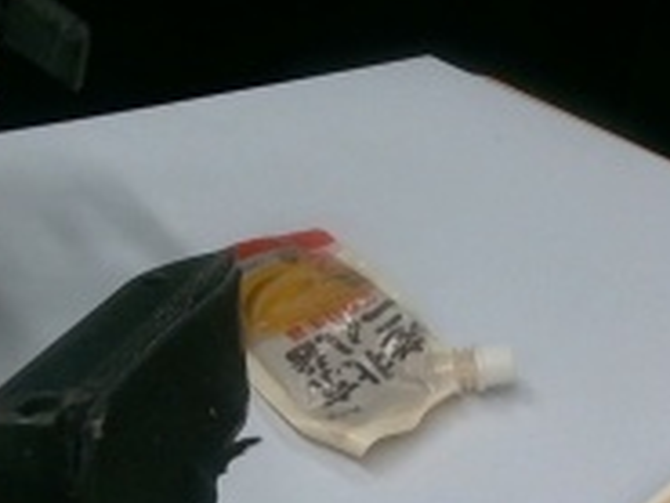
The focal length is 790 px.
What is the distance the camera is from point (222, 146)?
0.585m

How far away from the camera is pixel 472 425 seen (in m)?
0.336

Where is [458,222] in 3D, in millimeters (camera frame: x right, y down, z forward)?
(78, -18, 488)

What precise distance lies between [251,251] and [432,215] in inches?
5.00

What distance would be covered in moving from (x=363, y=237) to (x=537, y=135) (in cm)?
20.9

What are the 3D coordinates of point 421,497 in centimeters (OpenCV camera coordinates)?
(3.4, 9.6, 30.3)

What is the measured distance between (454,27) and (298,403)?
1295 millimetres

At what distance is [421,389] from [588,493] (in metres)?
0.084

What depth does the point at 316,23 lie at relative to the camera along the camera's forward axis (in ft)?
4.183

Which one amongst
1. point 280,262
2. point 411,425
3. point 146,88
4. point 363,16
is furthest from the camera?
point 363,16

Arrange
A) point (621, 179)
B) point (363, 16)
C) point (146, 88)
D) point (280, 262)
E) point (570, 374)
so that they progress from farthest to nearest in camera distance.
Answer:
1. point (363, 16)
2. point (146, 88)
3. point (621, 179)
4. point (280, 262)
5. point (570, 374)

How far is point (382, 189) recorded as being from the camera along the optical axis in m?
0.527

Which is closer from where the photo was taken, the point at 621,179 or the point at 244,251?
the point at 244,251

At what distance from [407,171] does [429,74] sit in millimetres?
210

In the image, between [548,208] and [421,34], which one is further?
[421,34]

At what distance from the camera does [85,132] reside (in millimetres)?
603

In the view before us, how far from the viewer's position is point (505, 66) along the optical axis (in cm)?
165.7

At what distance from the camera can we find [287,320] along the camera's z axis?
374 millimetres

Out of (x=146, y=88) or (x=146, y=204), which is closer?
(x=146, y=204)

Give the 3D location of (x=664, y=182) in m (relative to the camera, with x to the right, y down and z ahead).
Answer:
(0.237, -0.050, 0.535)

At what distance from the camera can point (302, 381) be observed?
347mm

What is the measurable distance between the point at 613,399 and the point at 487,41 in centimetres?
135.2

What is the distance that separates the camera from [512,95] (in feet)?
2.243
